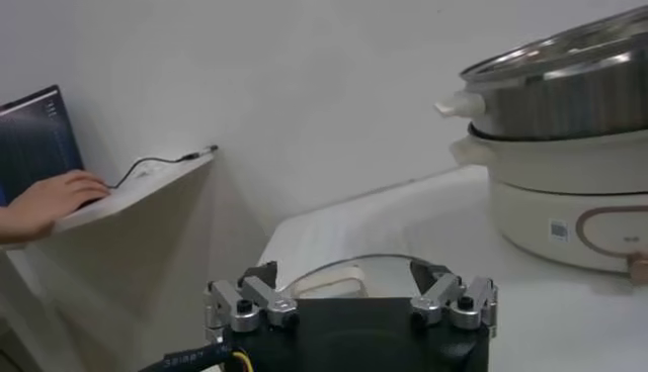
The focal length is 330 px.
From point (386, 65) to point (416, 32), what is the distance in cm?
8.3

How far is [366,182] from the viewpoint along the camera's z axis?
2.509ft

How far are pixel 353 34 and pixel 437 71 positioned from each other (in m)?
0.186

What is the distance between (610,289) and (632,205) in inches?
3.50

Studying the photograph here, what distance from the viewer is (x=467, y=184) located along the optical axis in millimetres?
636

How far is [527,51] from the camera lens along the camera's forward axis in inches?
18.06

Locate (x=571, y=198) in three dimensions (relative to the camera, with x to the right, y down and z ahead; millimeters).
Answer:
(225, 9, 303)

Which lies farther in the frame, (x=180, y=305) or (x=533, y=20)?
(x=180, y=305)

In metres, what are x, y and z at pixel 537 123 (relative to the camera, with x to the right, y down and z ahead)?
(0.189, -0.059, 0.298)

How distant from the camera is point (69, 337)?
3.261ft

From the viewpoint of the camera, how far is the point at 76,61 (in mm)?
748

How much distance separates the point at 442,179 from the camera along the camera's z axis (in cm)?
70.5

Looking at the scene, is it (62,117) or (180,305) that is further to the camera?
(180,305)

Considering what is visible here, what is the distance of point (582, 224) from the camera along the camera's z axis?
303 mm

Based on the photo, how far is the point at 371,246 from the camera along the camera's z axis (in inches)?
21.35

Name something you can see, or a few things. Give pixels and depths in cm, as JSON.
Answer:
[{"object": "steamer", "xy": [567, 92], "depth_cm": 26.8}]

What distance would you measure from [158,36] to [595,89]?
2.535ft

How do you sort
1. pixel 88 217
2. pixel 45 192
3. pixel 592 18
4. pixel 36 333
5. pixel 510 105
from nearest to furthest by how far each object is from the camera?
pixel 510 105 → pixel 88 217 → pixel 45 192 → pixel 592 18 → pixel 36 333
